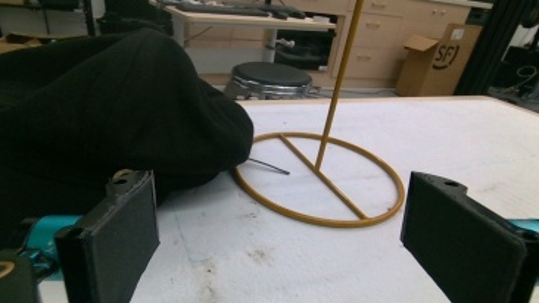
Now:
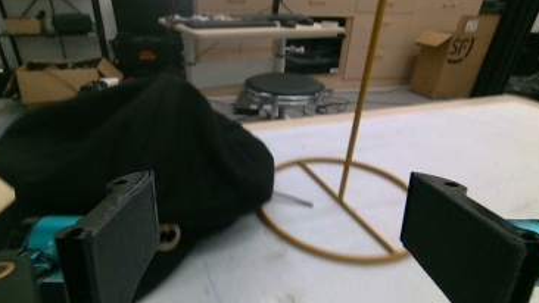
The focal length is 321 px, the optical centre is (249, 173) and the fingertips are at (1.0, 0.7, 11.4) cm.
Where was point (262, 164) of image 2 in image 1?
[241, 123]
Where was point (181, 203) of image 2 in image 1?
[154, 149]
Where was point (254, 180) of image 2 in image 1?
[231, 135]
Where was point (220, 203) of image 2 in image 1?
[194, 154]
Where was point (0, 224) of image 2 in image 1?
out of view
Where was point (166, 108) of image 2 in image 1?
[145, 56]
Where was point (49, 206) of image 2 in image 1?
[15, 143]
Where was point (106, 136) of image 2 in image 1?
[80, 75]
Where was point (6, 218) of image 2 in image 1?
out of view
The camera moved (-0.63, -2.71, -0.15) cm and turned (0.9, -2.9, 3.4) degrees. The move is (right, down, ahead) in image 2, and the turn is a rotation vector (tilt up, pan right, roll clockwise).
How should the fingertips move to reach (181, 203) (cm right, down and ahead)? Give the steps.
Match in image 1: (154, 149)
Lens distortion: small
With the camera's turn undone = (154, 149) rotated by (-0.9, 2.9, -3.4) degrees = (170, 159)
Shift in y = 159 - 203 = -44 px
Pixels from centre = 159 - 173 = -14 px
Depth = (focal length * move down - pixels from centre * move ahead) / shift = (321 * (-2.71) - (-14) * (-0.15)) / (-44) = (-869.91 - 2.1) / (-44) = -872.01 / (-44) = 19.8 cm
Right of the camera = (x - centre x) * depth / focal length = (181 - 249) * 19.8 / 321 = -4.2 cm
Down from the camera = (y - centre y) * depth / focal length = (203 - 173) * 19.8 / 321 = 1.9 cm
Offset = (right, down, depth) - fingertips = (-4.2, 1.9, 19.8) - (1.0, 0.7, 11.4) = (-5.2, 1.2, 8.4) cm
Between the fingers? no
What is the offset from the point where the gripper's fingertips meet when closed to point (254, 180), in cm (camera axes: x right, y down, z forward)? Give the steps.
Match in image 1: (231, 135)
Lens distortion: small
With the camera's turn undone = (231, 135) rotated by (-0.9, 2.9, -3.4) degrees = (245, 141)
Shift in y = 141 - 180 = -39 px
Pixels from centre = 141 - 173 = -32 px
Depth = (focal length * move down - pixels from centre * move ahead) / shift = (321 * (-2.71) - (-32) * (-0.15)) / (-39) = (-869.91 - 4.8) / (-39) = -874.71 / (-39) = 22.4 cm
Right of the camera = (x - centre x) * depth / focal length = (254 - 249) * 22.4 / 321 = 0.3 cm
Down from the camera = (y - centre y) * depth / focal length = (180 - 173) * 22.4 / 321 = 0.5 cm
Offset = (right, down, depth) - fingertips = (0.3, 0.5, 22.4) - (1.0, 0.7, 11.4) = (-0.7, -0.2, 11.0) cm
Between the fingers? no
